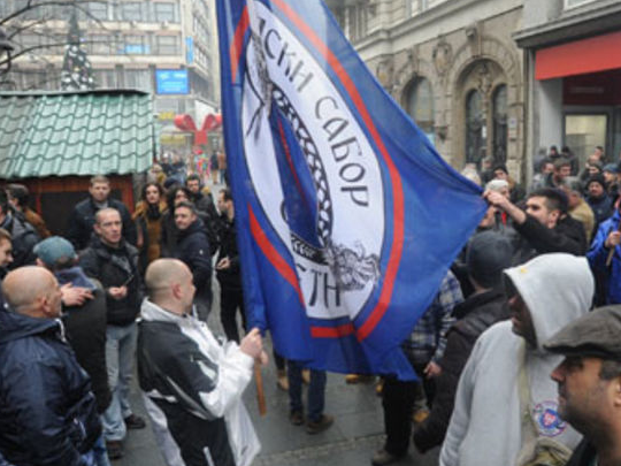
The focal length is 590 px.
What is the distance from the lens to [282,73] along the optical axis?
2.76 metres

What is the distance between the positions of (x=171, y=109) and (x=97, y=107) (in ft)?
198

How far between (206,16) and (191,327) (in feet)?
257

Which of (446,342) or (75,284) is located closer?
(446,342)

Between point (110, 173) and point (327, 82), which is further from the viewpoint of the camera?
point (110, 173)

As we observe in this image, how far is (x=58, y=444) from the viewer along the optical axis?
2778 millimetres

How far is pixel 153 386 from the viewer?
8.65 feet

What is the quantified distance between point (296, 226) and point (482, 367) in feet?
3.64

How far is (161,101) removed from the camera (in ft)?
219

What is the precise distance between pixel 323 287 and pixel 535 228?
62.3 inches

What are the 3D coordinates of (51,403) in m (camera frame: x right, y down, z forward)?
(-1.17, 0.77, 2.81)

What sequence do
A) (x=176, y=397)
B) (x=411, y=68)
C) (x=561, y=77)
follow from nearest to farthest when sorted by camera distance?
(x=176, y=397)
(x=561, y=77)
(x=411, y=68)

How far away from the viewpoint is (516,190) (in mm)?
8132

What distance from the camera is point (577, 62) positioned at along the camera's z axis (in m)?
13.1

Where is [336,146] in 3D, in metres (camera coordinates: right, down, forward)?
(0.13, -0.40, 2.73)

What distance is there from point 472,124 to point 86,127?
1337cm

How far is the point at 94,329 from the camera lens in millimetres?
4174

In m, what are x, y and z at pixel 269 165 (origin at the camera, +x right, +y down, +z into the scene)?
(-0.19, -0.33, 2.83)

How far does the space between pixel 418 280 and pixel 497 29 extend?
51.1 feet

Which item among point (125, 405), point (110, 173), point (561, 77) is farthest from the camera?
point (561, 77)

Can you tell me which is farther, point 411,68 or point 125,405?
point 411,68

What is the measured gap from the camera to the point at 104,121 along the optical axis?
8.23 meters

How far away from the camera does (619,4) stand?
1170 centimetres
